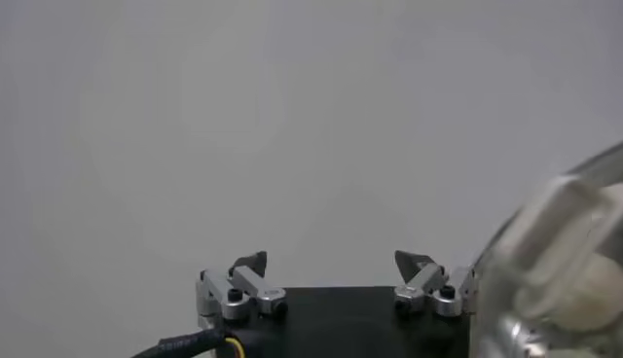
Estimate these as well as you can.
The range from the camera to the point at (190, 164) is 58.3 centimetres.
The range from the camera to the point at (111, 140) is 58.7 centimetres.
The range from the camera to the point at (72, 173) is 59.0 centimetres.
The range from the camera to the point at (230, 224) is 58.3 centimetres.
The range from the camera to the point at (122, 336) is 59.7 centimetres.
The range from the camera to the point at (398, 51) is 56.1 centimetres.
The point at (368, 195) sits 56.9 centimetres from the camera.
